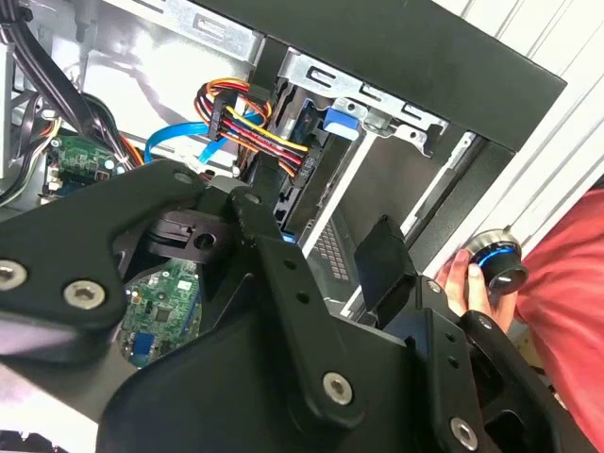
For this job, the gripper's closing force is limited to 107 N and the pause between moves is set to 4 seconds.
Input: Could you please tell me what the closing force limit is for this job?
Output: The closing force limit is 107 N.
Input: distance from camera to the red sleeve at column 566, row 322? Round it.
Output: Close to 0.63 metres.
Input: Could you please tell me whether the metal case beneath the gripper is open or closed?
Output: The case is open, with its inside exposed.
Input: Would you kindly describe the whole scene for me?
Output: A black gripper with silver screws is positioned over the inside of what looks like a desktop computer, where wiring and electronic parts can be seen. At the right, a person in red clothing has a hand on a round, dark device with a blue light. A white ridged surface is visible behind them.
Input: Please report the distance between the lens and point column 543, row 27. Round it.
Output: I'd say 0.32 metres.
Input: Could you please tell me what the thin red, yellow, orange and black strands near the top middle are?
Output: They are a bundle of electrical wires.
